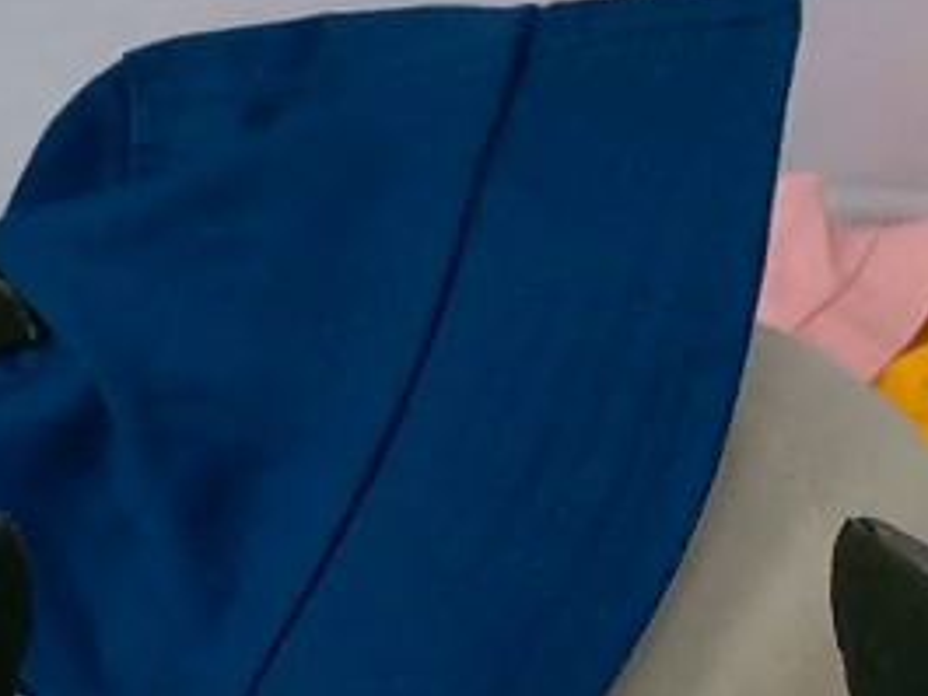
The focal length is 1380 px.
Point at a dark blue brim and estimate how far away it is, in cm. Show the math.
Position in the image: (488, 592)
Opposite edges: (383, 465), (664, 590)
Size in pixels = sqrt((664 - 383)^2 + (590 - 465)^2) = 308 px
True size ≈ 5.2 cm
Distance from the camera = focal length * true size / size in pixels = 1380 * 5.2 / 308 = 23.3 cm
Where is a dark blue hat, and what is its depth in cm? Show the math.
Position in the image: (348, 456)
Opposite edges: (50, 325), (665, 587)
Size in pixels = sqrt((665 - 50)^2 + (587 - 325)^2) = 668 px
True size ≈ 11.6 cm
Distance from the camera = focal length * true size / size in pixels = 1380 * 11.6 / 668 = 24.0 cm
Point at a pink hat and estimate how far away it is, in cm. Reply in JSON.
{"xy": [856, 295], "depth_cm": 77.2}
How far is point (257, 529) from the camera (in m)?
0.240
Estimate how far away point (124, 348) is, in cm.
24.0
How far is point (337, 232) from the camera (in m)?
0.245
